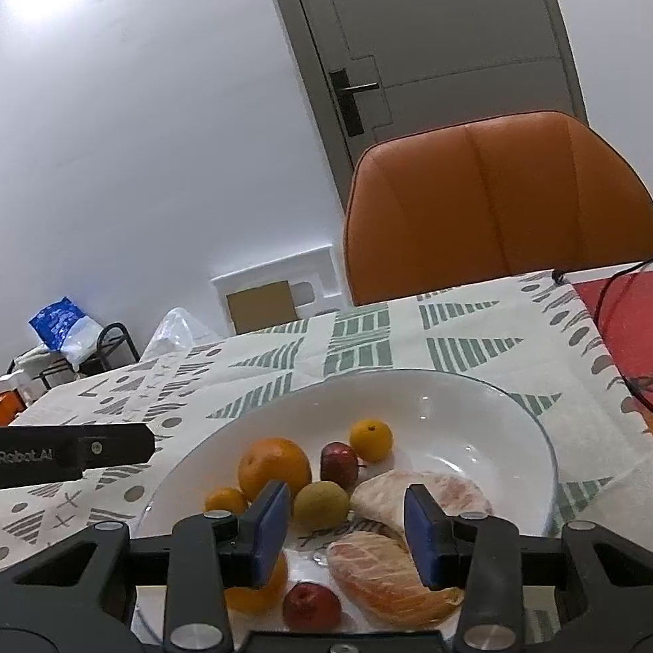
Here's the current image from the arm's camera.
Moving the white plate near (451,422) away from the photo's centre by pushing: which side is the pusher on, right or left?
Answer:
left
If they were matching objects, which would take up fewer pixels in this wrist-camera shot, the dark red fruit near (309,606) or the yellow fruit near (369,437)?
Answer:
the yellow fruit
Sorting items by how far they are from the camera, farthest first, does the dark red fruit near (309,606) come after the yellow fruit near (369,437)?
Answer:
yes
One statement says the white plate near (451,422) is right of the image centre; another says it is left. Which should be rejected, the first or the second?
Answer:
the second
